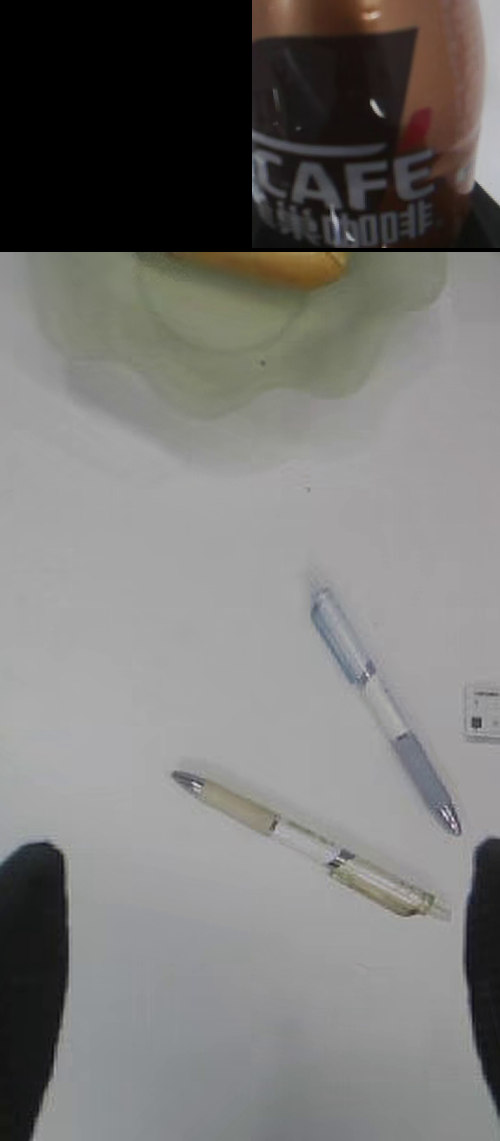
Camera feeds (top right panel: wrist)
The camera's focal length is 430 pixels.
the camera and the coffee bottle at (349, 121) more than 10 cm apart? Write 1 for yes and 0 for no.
0
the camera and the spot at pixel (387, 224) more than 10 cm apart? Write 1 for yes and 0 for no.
0
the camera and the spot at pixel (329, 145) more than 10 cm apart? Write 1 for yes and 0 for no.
0
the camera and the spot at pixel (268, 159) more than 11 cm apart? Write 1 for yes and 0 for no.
0
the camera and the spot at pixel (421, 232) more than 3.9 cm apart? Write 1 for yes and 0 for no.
1
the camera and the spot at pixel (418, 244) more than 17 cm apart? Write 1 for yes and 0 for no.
0
